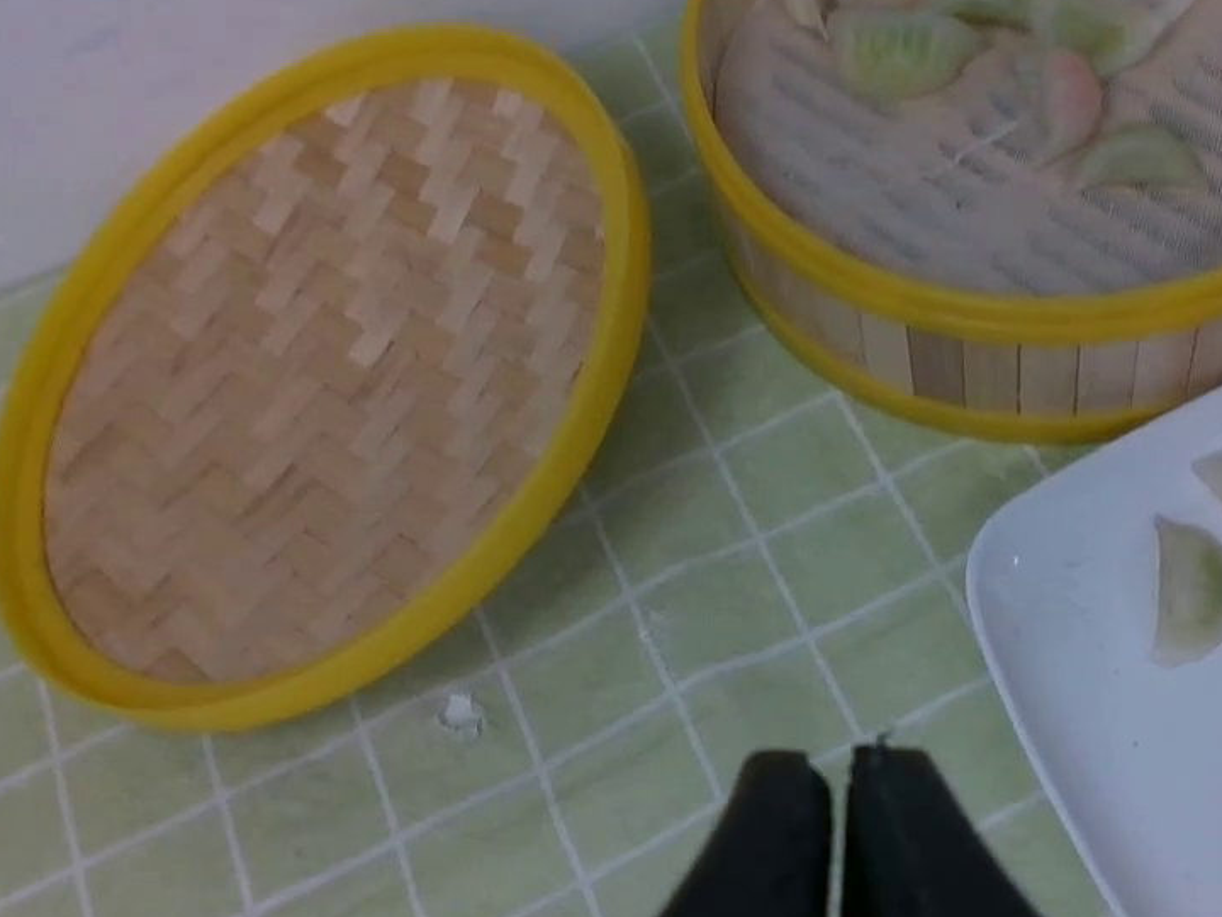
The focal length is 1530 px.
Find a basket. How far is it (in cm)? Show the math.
Pixel: (325, 367)
Edge pixels: (56, 682), (581, 82)
Apparent span = √((581 - 56)² + (682 - 82)²) = 797 px
Physical span ≈ 26.1 cm
Distance = focal length × physical span / apparent span = 1530 × 26.1 / 797 = 50.1 cm
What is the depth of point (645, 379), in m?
0.553
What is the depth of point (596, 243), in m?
0.496
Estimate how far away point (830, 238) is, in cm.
52.7
